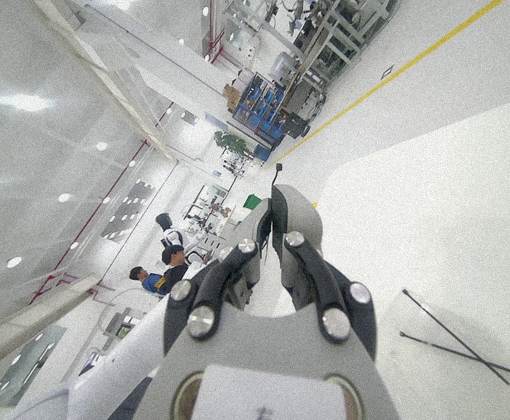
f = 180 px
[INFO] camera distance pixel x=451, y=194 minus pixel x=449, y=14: -1.24 metres
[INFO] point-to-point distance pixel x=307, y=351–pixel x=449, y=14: 2.63 metres
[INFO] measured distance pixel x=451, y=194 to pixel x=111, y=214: 7.23 metres
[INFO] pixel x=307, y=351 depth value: 0.05 metres
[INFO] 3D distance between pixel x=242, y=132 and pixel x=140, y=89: 2.78 metres
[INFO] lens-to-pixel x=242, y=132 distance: 4.45 metres
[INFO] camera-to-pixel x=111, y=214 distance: 5.39 metres
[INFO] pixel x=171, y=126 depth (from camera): 6.00 metres
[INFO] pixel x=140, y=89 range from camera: 4.45 metres
